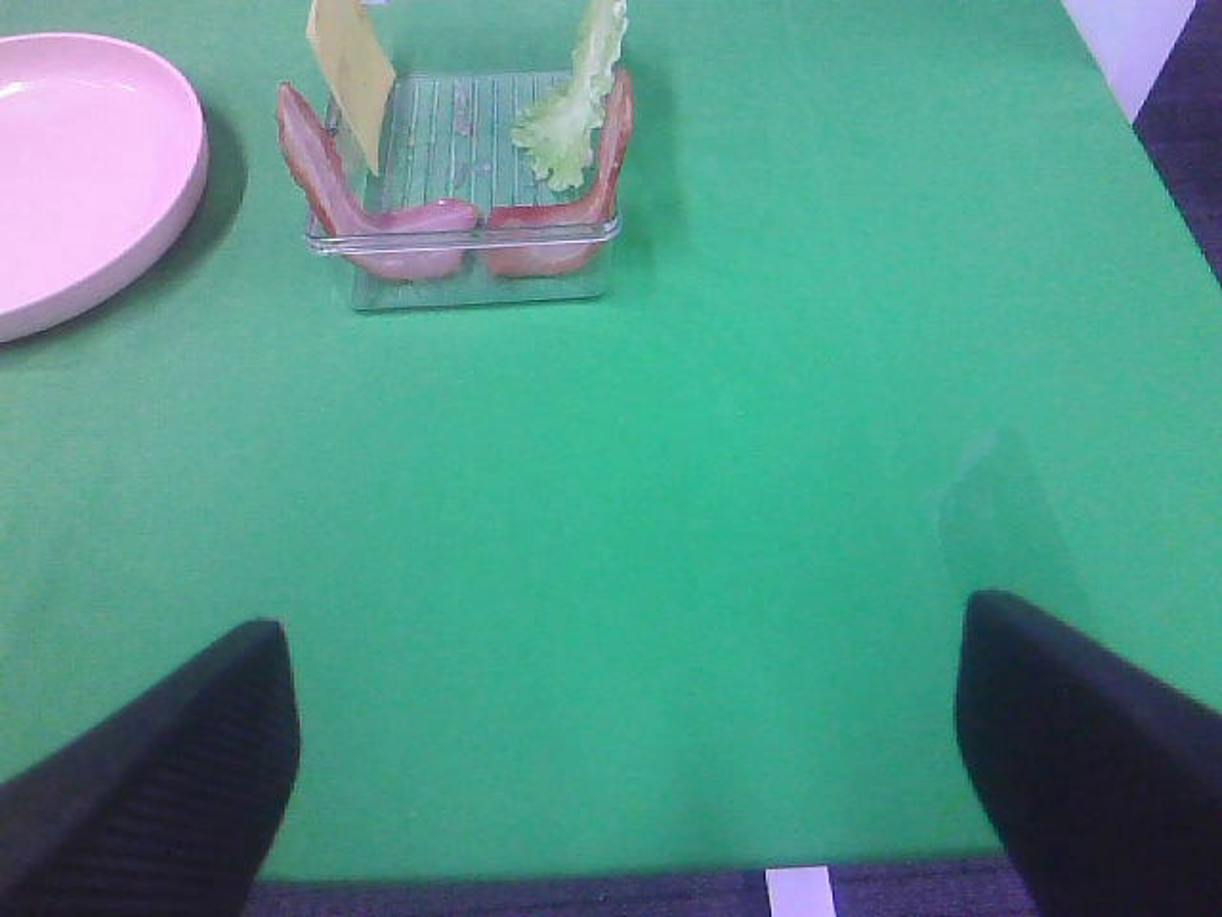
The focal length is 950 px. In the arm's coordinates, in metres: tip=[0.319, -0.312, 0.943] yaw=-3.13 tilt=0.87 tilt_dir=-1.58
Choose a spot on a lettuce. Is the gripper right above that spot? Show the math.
Lettuce: at (554, 128)
Going straight down, the gripper lands at: (574, 843)
Error right in the picture ≈ -0.015 m
Error up in the picture ≈ 0.342 m
Picture right, in the arm's axes = (cos(yaw), sin(yaw)) = (cos(-3.13), sin(-3.13)) = (-1.000, -0.012)
Picture up, in the arm's axes = (-sin(yaw), cos(yaw)) = (0.012, -1.000)
Move = error right * picture right + error up * picture up = -0.015 * (-1.000, -0.012) + 0.342 * (0.012, -1.000) = (0.019, -0.342) m
Goal = tip + move = (0.319, -0.312) + (0.019, -0.342) = (0.338, -0.654) m
Length of the move = sqrt(0.019^2 + (-0.342)^2) = 0.343 m
Lined up (within 0.02 m)? 0.343 >= 0.02, so no
